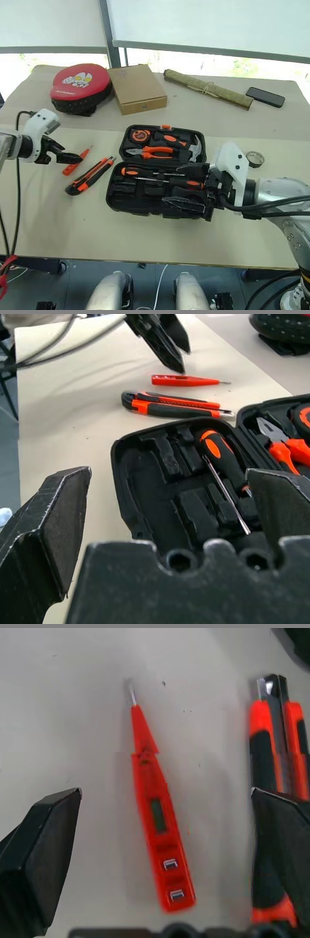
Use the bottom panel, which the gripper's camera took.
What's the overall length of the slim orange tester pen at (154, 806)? 0.109 metres.
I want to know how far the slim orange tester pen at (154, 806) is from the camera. 0.130 metres.
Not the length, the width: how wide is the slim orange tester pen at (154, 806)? 0.017 metres.
